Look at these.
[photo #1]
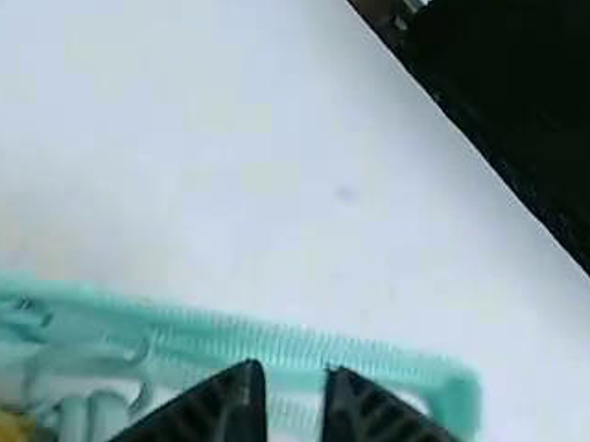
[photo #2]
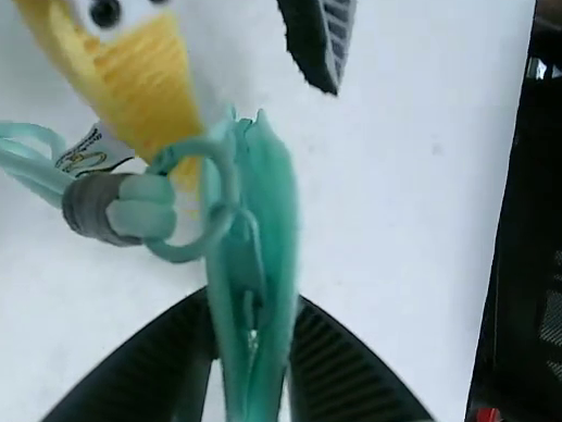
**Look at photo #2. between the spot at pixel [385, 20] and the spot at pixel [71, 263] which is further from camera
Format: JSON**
{"answer": "spot at pixel [385, 20]"}

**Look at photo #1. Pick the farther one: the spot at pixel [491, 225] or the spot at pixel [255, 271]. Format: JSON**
{"answer": "spot at pixel [491, 225]"}

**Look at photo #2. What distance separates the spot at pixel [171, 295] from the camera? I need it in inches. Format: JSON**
{"answer_in": 12.2}

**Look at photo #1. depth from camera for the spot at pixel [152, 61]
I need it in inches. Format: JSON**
{"answer_in": 18.9}

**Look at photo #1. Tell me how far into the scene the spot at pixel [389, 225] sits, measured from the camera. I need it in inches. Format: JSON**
{"answer_in": 19.7}

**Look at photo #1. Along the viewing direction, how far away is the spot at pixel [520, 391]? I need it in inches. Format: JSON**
{"answer_in": 19.0}

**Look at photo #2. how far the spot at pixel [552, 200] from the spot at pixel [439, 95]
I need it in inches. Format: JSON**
{"answer_in": 9.8}

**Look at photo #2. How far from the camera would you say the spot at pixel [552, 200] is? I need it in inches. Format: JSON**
{"answer_in": 23.9}

